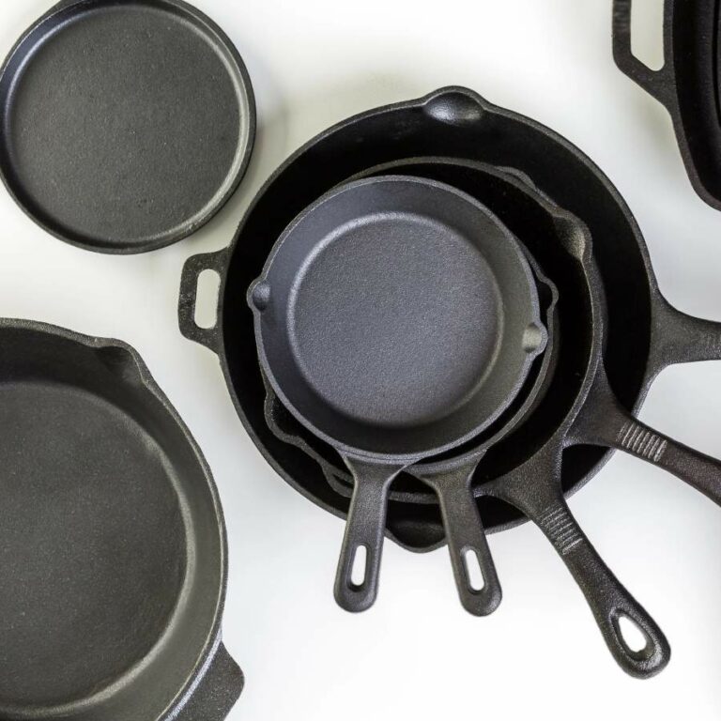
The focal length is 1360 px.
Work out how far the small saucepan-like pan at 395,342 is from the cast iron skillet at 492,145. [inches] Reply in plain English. Best guess: 5.8 inches.
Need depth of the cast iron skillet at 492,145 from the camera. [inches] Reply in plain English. 36.1 inches.
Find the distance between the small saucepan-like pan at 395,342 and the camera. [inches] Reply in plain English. The depth is 35.5 inches.
